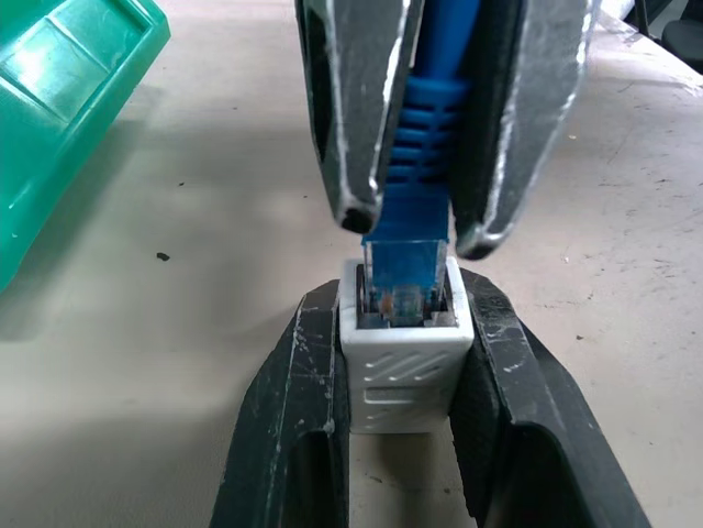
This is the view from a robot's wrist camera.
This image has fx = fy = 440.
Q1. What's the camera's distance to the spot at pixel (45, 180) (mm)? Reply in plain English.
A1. The depth of the spot at pixel (45, 180) is 107 mm.

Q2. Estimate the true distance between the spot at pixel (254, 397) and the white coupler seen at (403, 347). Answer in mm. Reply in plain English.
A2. As the crow flies, the spot at pixel (254, 397) to the white coupler seen at (403, 347) is 24 mm.

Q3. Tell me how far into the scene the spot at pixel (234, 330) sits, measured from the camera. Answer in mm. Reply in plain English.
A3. As far as I can tell, the spot at pixel (234, 330) is 102 mm from the camera.

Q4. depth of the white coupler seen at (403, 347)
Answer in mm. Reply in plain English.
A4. In camera coordinates, the white coupler seen at (403, 347) has a depth of 68 mm.

